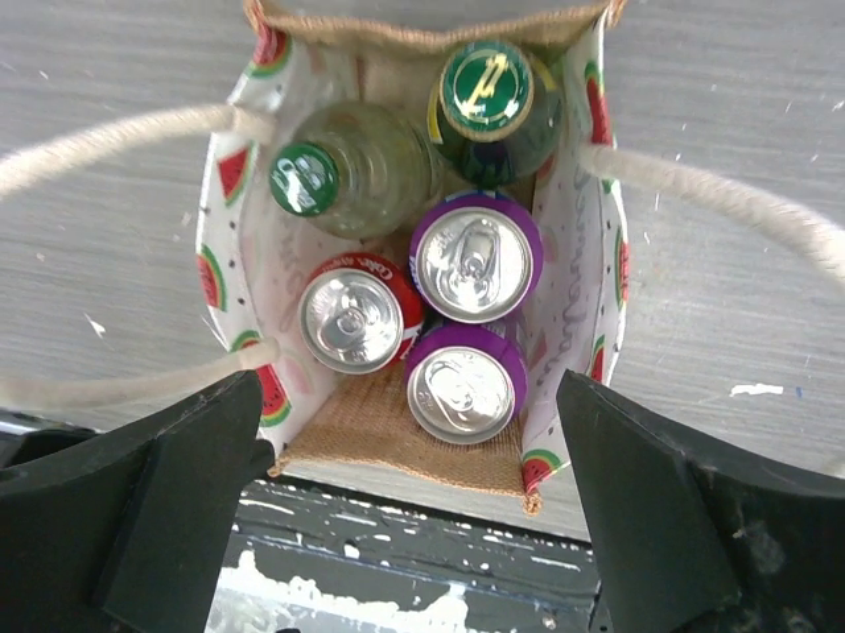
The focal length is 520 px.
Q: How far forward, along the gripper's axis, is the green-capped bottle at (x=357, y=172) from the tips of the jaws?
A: 9.2 centimeters
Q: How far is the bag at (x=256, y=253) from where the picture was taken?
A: 27.3 centimeters
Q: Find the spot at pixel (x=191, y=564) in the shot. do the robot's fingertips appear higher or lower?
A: higher
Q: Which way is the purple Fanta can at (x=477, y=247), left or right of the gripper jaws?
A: right
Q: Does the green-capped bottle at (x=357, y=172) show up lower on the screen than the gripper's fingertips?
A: no
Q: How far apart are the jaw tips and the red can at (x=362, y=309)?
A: 10.9 centimeters
